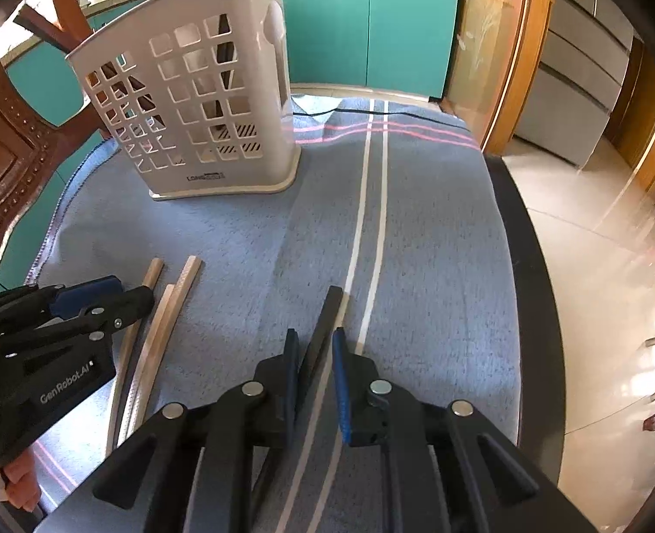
The pale chopsticks at pixel 164,317 is how far from the basket at pixel 190,117, in metres? 0.123
Tell me which of point 390,100 and the dark chopstick at pixel 328,314 sits nearer to the lens. dark chopstick at pixel 328,314
Of the basket at pixel 190,117 and point 98,227, which sits deeper in the scene? point 98,227
How far from the camera would you say the pale chopsticks at pixel 164,317 is, in metres? 0.131
Which has the larger distance to the camera, point 208,83 or point 432,77? point 432,77
is point 352,495 closer than 0.17 meters to the camera
True or false? True
Estimate how far point 432,77 lies from the dark chopstick at pixel 328,314 in the physical scene. Answer in metres. 1.495
